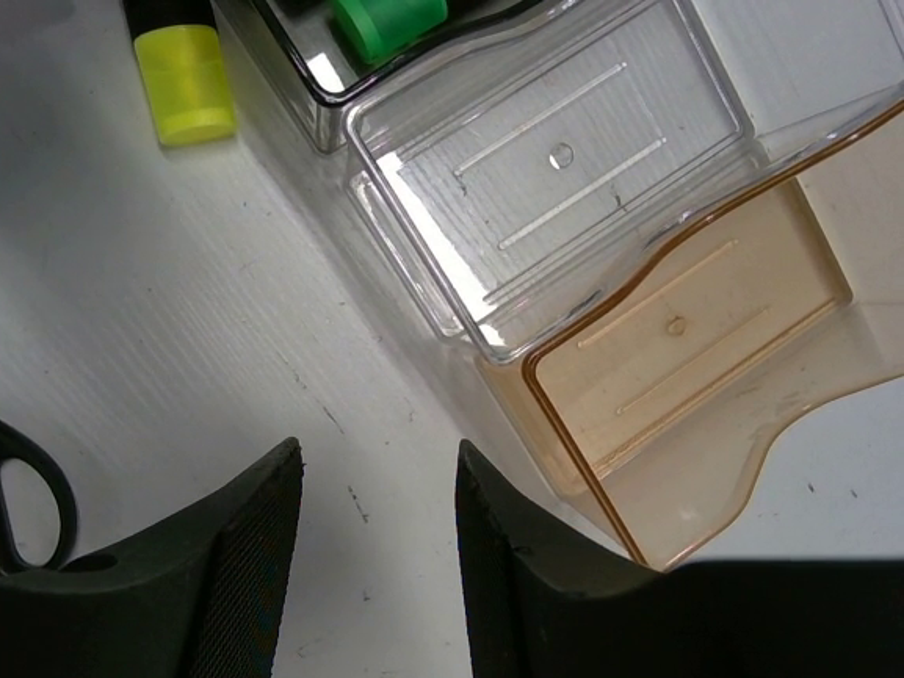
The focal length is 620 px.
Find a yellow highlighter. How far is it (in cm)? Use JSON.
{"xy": [174, 32], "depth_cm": 19.3}
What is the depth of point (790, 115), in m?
0.24
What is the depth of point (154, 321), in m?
0.22
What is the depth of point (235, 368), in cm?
22.2
